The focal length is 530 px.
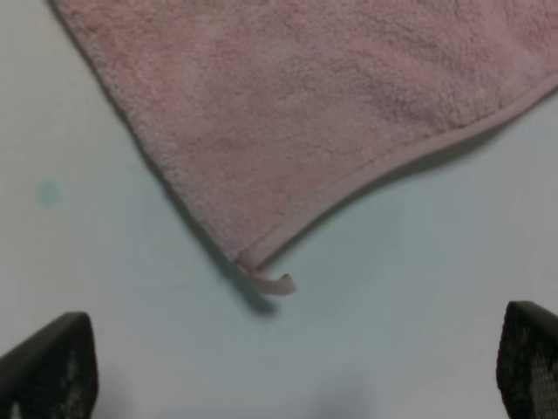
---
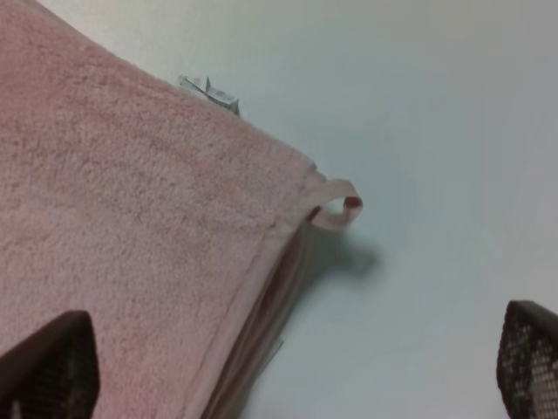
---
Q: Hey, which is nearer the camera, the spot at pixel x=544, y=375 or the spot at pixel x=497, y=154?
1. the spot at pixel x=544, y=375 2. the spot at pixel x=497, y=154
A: 1
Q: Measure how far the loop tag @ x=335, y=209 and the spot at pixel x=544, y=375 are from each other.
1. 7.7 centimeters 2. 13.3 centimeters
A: 2
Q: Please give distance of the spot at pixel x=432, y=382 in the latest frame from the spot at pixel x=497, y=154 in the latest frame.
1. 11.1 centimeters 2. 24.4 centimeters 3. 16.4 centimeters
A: 1
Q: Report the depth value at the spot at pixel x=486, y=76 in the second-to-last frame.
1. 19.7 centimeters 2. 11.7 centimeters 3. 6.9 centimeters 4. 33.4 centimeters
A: 1
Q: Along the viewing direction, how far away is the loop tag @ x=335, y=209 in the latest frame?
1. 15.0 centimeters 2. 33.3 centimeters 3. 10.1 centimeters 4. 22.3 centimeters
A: 4
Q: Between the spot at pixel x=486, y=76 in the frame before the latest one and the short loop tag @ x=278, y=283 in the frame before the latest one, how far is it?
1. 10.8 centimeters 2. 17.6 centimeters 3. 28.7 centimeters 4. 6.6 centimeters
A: 1
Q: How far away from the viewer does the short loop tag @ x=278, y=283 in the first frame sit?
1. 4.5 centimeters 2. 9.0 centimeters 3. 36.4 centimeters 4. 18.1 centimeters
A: 4
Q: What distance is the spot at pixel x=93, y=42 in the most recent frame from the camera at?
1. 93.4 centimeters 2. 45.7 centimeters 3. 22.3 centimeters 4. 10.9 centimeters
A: 3
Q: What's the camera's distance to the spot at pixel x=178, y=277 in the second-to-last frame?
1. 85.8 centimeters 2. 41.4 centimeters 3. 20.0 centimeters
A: 3
